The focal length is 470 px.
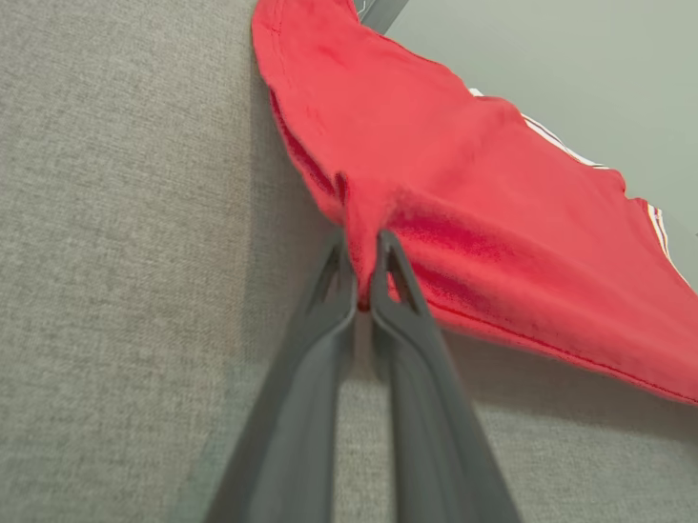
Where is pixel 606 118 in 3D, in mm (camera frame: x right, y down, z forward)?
(456, -253, 800)

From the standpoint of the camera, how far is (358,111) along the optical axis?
8.10 inches

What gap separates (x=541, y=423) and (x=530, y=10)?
0.64 meters

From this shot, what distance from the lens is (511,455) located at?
0.18m

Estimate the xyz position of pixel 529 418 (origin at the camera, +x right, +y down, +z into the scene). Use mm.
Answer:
(74, 64, 197)

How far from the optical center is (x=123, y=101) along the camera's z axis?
16.9cm

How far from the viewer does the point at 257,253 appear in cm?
16.4

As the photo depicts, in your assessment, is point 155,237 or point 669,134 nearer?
point 155,237

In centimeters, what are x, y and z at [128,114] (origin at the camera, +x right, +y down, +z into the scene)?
(-8.1, -5.4, 16.6)

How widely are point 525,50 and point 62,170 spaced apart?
0.72m

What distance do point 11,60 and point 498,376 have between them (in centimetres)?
22.0

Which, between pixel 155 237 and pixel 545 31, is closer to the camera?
pixel 155 237

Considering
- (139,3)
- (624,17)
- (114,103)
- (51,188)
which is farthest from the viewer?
(624,17)

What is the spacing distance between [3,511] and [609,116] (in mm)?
931

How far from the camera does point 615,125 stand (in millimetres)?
813

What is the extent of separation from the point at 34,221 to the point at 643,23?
830 millimetres

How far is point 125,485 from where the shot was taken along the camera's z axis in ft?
0.37

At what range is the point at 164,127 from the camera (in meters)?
0.17

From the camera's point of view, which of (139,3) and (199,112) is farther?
(139,3)

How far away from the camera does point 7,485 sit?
101mm

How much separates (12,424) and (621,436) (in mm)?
242

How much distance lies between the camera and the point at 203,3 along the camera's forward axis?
241 millimetres

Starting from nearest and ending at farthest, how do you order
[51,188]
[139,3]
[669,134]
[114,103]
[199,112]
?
[51,188]
[114,103]
[199,112]
[139,3]
[669,134]
